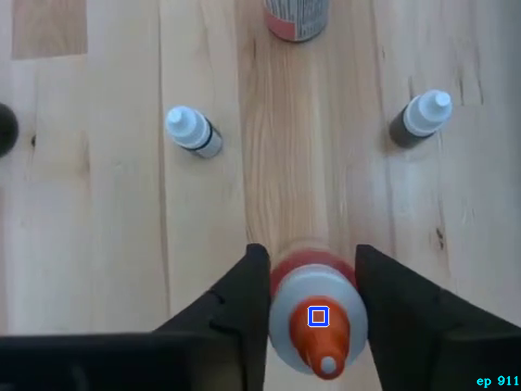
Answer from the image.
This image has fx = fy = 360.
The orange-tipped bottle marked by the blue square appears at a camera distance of 0.08 metres.
